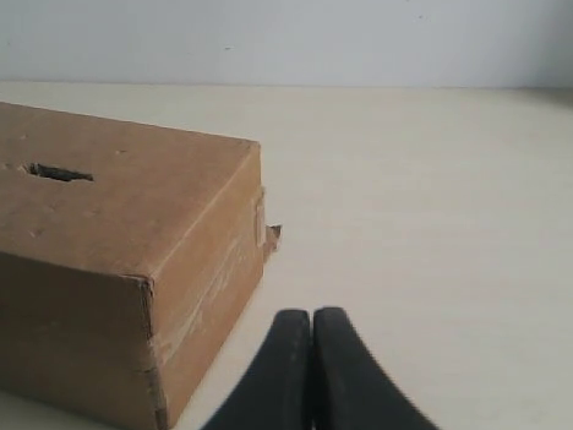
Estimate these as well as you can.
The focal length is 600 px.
[INFO] lens-to-pixel (292, 377) distance (cm): 9.1
[INFO] camera range to the box at (83, 252) (cm): 26.8
